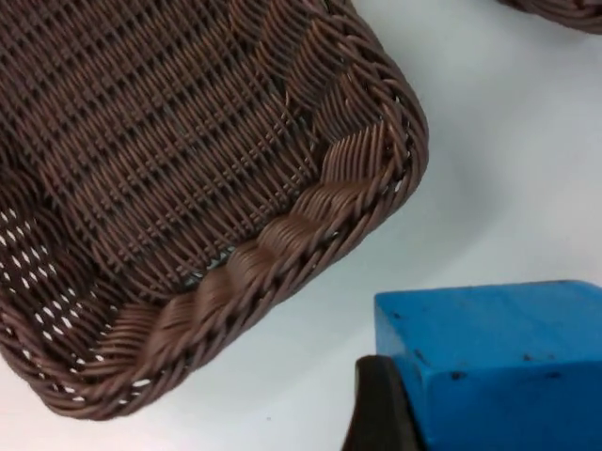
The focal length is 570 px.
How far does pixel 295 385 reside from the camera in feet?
0.96

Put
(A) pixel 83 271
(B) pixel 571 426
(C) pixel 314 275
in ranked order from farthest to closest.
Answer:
(A) pixel 83 271 > (C) pixel 314 275 > (B) pixel 571 426

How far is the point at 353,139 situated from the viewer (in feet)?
0.83

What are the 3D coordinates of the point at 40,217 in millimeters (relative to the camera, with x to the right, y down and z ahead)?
(-121, -11, 270)

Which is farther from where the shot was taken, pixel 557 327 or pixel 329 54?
pixel 329 54

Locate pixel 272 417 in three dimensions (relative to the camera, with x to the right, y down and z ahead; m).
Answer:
(-0.014, 0.089, 0.290)

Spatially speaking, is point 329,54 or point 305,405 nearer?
point 329,54

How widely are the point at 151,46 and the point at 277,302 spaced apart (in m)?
0.14

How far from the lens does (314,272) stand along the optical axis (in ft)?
0.76

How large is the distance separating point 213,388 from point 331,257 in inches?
4.18

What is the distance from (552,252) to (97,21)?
0.839 feet

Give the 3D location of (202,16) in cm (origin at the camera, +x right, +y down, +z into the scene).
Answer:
(-4.7, -11.1, 28.3)

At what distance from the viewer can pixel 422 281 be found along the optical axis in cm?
29.6

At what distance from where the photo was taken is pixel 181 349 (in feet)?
0.75

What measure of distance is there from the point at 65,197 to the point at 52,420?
0.11 meters

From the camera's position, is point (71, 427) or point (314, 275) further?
point (71, 427)

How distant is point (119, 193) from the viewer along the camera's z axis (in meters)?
0.28

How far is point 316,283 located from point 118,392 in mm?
110

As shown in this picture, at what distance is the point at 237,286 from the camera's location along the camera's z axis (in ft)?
0.80

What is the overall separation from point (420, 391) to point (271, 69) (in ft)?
0.72

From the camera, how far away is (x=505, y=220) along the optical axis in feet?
0.98

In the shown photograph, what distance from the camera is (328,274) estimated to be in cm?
29.4

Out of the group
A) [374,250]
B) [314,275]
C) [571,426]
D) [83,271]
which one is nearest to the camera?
[571,426]
